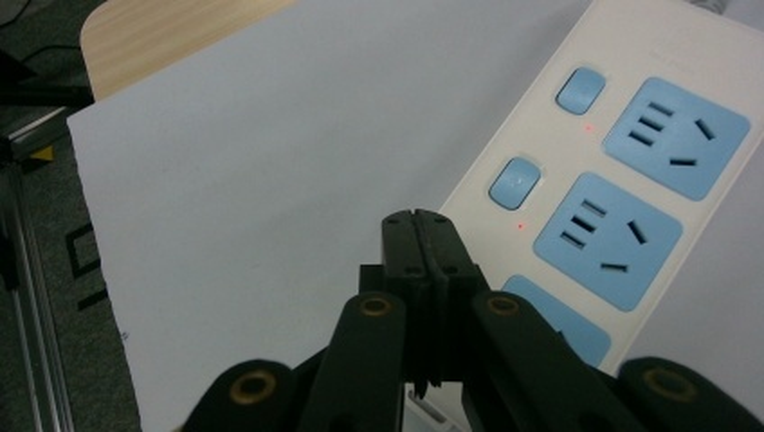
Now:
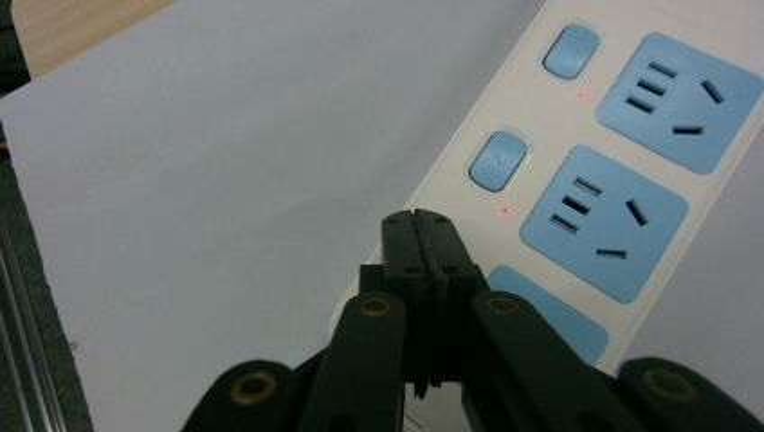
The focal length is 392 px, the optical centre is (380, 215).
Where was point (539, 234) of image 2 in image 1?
[550, 248]
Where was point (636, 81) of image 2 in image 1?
[638, 118]
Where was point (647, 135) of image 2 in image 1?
[647, 165]
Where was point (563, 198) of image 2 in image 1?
[572, 218]
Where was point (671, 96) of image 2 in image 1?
[668, 132]
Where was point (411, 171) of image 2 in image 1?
[435, 191]
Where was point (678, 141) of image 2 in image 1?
[674, 171]
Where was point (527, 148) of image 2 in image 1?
[540, 173]
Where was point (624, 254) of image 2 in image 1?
[626, 268]
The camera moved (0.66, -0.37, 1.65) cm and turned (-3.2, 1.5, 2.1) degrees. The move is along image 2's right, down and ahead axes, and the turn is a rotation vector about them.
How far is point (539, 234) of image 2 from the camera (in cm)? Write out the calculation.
Same point in image 1: (550, 248)
Lens distortion: small
Without the rotation = (550, 248) rotated by (3.2, -1.5, -2.1) degrees = (538, 220)
Disparity in y = 220 - 234 = -14 px
Pixels from centre = 220 - 215 = 5 px
Depth = (focal length * move down - pixels from centre * move ahead) / disparity = (392 * (-0.37) - 5 * 1.65) / (-14) = (-145.04 - 8.25) / (-14) = -153.29 / (-14) = 10.9 cm
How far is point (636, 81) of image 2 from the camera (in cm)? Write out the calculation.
Same point in image 1: (638, 118)
Lens distortion: small
Without the rotation = (638, 118) rotated by (3.2, -1.5, -2.1) degrees = (623, 87)
Disparity in x = 623 - 636 = -13 px
Pixels from centre = 623 - 380 = 243 px
Depth = (focal length * move right - pixels from centre * move ahead) / disparity = (392 * 0.66 - 243 * 1.65) / (-13) = (258.72 - 400.95) / (-13) = -142.23 / (-13) = 10.9 cm
